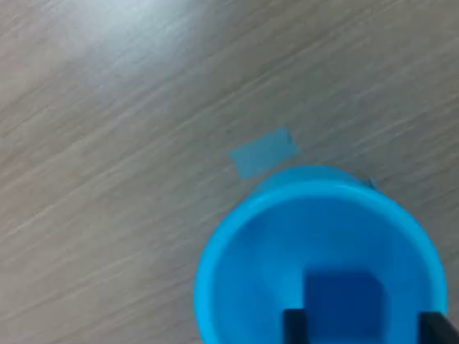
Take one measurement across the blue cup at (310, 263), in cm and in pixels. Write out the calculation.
True span ≈ 9.3 cm
Edges: (199, 263), (440, 263)
Span in pixels = 440 - 199 = 241 px
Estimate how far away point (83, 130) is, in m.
0.265
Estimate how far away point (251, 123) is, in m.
0.260
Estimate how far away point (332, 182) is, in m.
0.191
